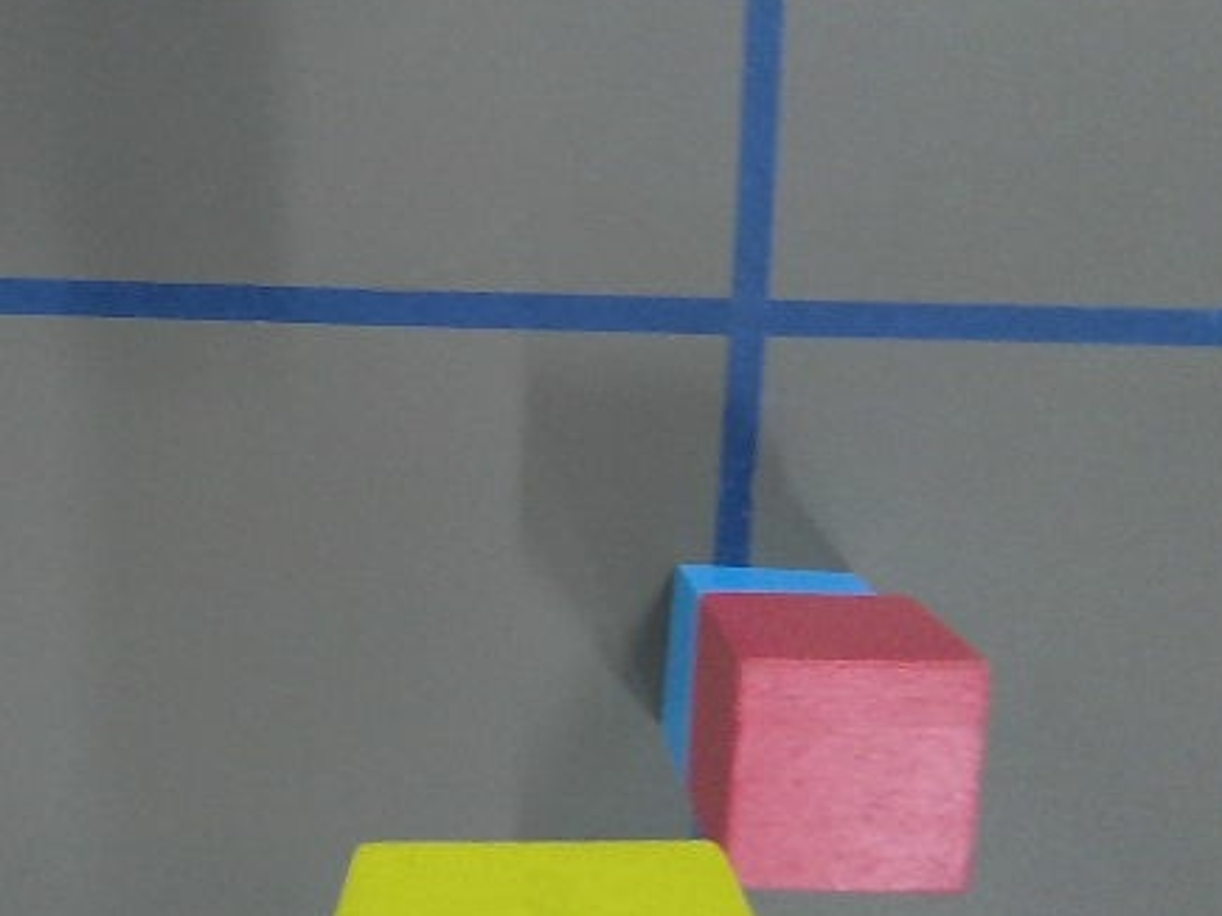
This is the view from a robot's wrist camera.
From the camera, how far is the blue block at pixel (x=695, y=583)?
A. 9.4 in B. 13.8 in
B
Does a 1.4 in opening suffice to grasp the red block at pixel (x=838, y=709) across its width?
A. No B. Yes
A
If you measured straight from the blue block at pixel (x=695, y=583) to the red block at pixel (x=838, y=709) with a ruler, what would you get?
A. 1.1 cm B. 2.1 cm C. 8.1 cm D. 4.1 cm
C
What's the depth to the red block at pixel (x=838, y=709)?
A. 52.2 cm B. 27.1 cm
B
